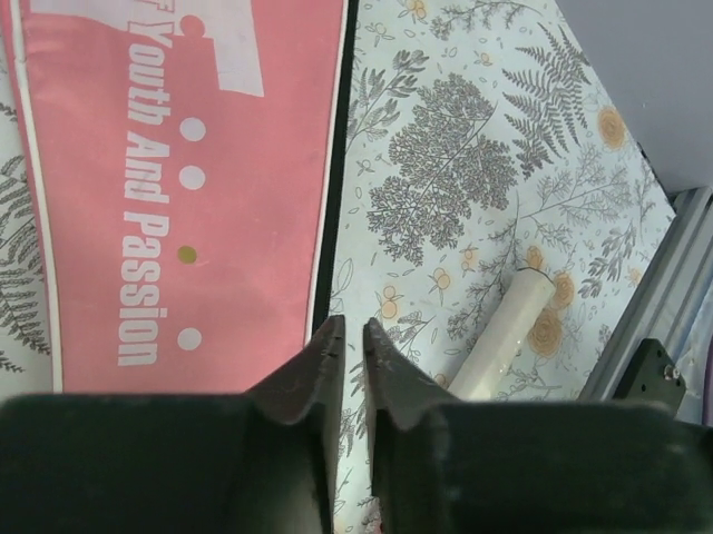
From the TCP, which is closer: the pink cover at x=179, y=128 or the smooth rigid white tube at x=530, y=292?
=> The pink cover
